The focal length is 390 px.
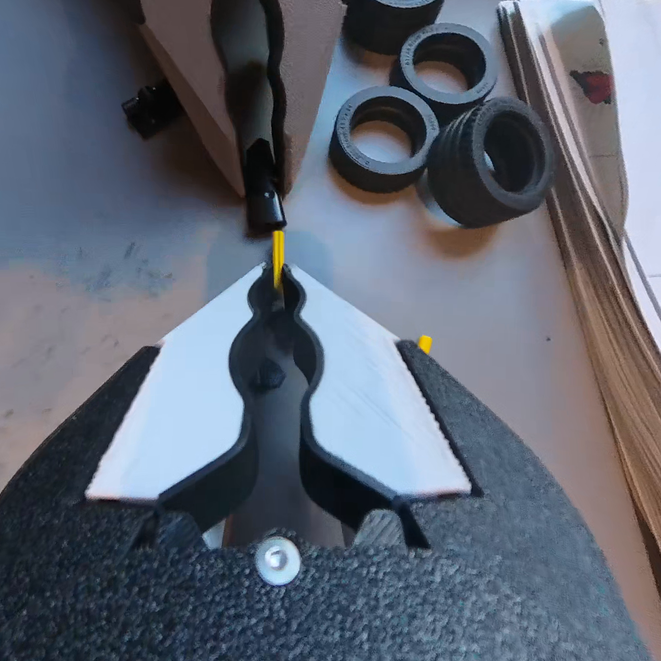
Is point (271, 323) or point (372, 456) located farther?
point (271, 323)

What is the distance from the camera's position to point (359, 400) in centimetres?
8.3

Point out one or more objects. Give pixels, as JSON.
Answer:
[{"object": "thin yellow axle pin", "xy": [278, 257]}]

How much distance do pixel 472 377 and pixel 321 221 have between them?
0.09 metres

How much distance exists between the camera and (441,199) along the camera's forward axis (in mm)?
156

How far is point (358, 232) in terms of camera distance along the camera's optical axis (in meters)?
0.16

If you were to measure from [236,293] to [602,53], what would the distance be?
0.621ft

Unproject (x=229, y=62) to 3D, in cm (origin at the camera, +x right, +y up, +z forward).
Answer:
(-4.6, 12.3, 16.9)

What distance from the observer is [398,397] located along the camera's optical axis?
8.5cm

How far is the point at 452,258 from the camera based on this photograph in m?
0.17

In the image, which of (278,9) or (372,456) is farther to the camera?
(278,9)

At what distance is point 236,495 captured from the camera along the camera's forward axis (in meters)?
0.07

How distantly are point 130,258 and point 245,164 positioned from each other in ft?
0.20

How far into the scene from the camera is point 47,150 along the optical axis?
14.9cm

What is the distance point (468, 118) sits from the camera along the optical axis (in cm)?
14.3

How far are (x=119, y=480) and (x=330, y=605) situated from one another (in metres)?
0.04

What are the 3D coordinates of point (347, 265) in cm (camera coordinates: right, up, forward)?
(0.6, 2.7, 16.1)
